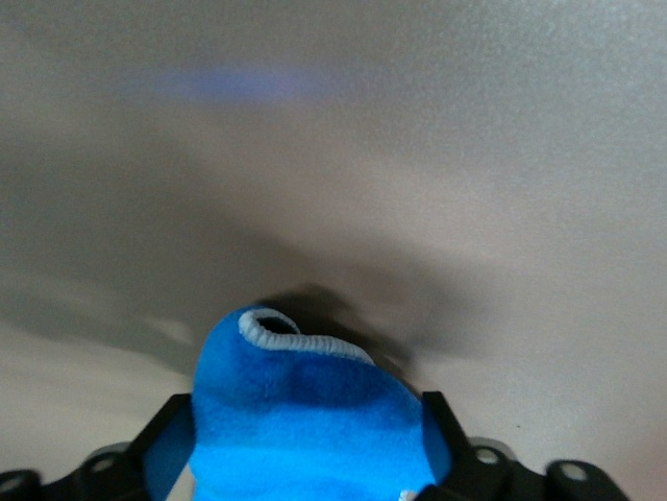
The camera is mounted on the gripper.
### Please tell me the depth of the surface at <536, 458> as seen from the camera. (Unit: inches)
That's 7.8in.

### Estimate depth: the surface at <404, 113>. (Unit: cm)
It's roughly 9.7cm from the lens.

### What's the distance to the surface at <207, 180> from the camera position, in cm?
It's roughly 11.1cm from the lens.

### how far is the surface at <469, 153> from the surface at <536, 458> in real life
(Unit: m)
About 0.172m, straight-line.

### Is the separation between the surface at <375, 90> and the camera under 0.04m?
no

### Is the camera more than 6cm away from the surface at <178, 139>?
yes

